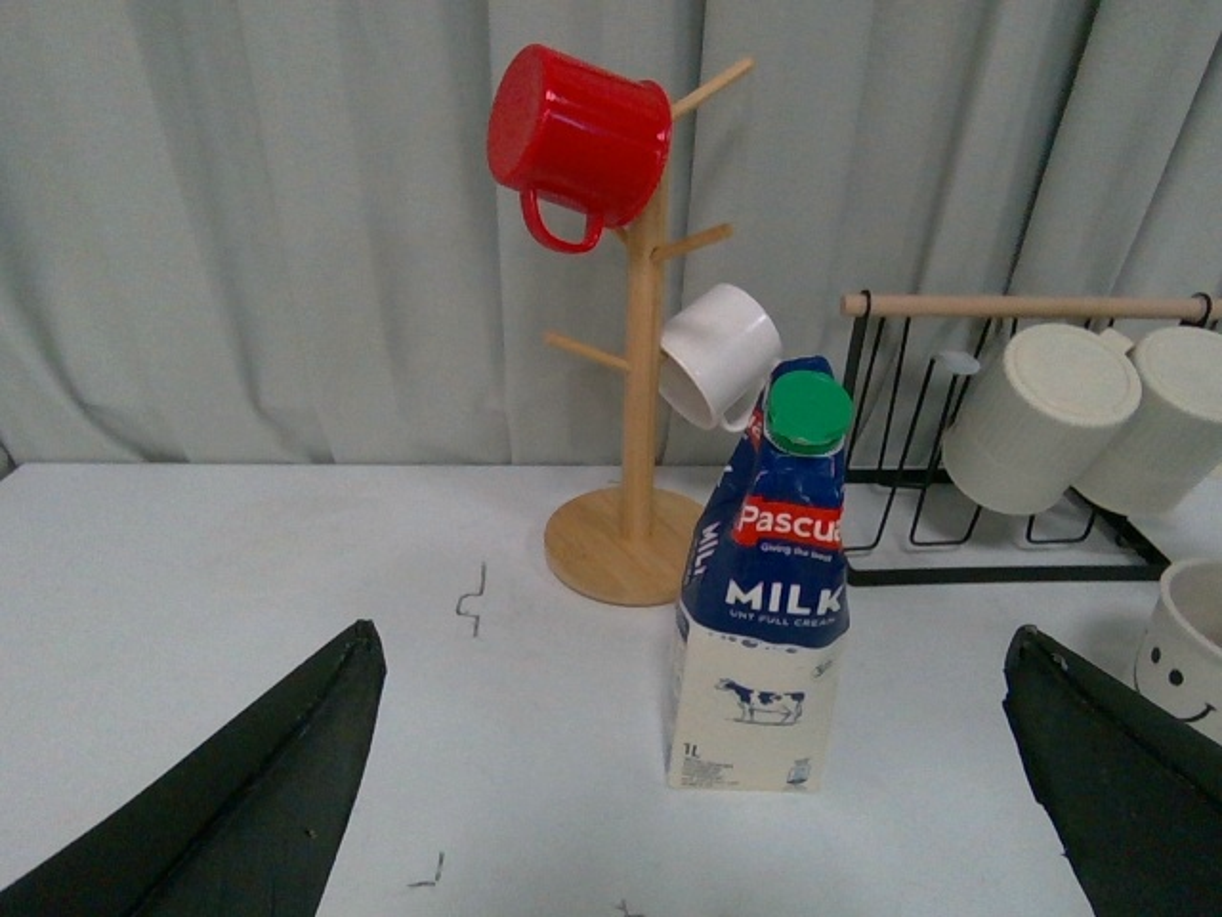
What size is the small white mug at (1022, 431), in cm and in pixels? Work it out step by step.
Real size ≈ 12.7 cm
Edges: (967, 493), (1115, 330)
Apparent size = √((1115 − 967)² + (493 − 330)²) = 220 px
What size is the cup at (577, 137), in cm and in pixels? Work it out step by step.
Real size ≈ 8.3 cm
Edges: (543, 244), (600, 69)
Apparent size = √((600 − 543)² + (244 − 69)²) = 184 px
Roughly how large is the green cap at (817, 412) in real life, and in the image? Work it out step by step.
Real size ≈ 3.0 cm
Edges: (768, 412), (852, 412)
Apparent size = 852 − 768 = 84 px
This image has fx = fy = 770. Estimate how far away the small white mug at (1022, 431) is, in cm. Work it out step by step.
Depth = focal length × real size / apparent size = 770 × 12.7 / 220 = 44.5 cm
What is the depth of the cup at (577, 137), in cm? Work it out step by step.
Depth = focal length × real size / apparent size = 770 × 8.3 / 184 = 34.7 cm
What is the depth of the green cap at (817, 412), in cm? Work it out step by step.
Depth = focal length × real size / apparent size = 770 × 3.0 / 84 = 27.5 cm
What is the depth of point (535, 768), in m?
0.383
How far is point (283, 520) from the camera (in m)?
0.558
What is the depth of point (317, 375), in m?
0.556
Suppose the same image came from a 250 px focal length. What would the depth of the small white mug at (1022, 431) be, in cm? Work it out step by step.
Depth = focal length × real size / apparent size = 250 × 12.7 / 220 = 14.4 cm
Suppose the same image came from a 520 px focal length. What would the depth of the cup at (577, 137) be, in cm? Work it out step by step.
Depth = focal length × real size / apparent size = 520 × 8.3 / 184 = 23.5 cm
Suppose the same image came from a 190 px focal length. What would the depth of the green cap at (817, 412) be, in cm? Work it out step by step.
Depth = focal length × real size / apparent size = 190 × 3.0 / 84 = 6.8 cm
